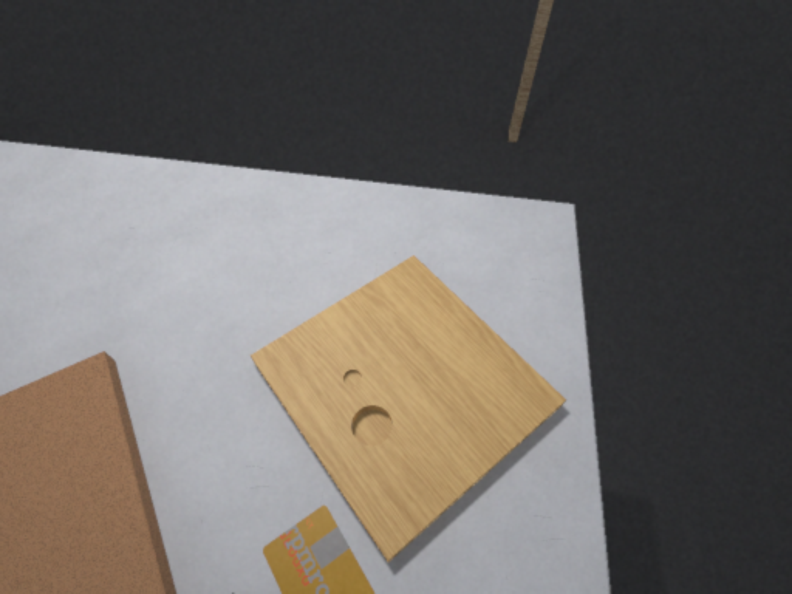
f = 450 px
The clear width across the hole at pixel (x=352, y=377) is 16 mm.
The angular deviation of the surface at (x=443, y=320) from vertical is 90°.
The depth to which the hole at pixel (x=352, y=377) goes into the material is 4 mm.
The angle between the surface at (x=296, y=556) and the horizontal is 0°.
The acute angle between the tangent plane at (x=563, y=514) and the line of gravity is 90°.
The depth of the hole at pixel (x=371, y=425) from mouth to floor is 10 mm.
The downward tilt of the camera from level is 55°.
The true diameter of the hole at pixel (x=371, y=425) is 34 mm.
